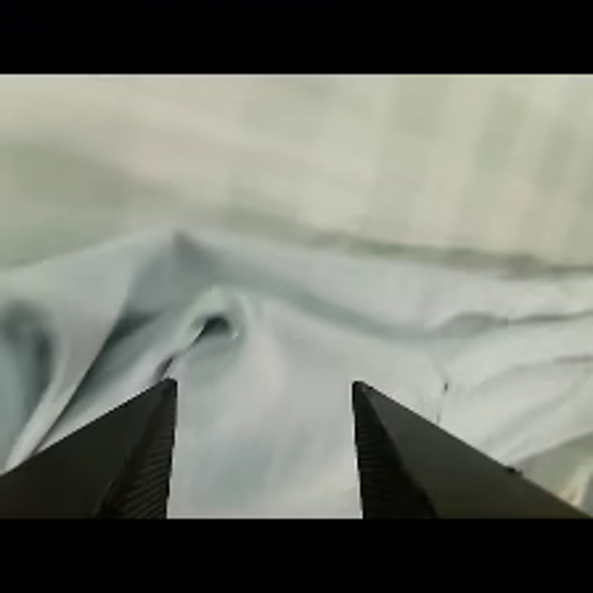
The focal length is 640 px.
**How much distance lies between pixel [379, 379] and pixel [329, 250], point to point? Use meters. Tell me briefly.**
Looks like 0.097 meters.

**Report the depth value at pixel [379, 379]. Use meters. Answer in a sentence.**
I'd estimate 0.345 meters.

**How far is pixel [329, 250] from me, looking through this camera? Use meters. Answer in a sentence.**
The camera is 0.281 meters from pixel [329, 250].

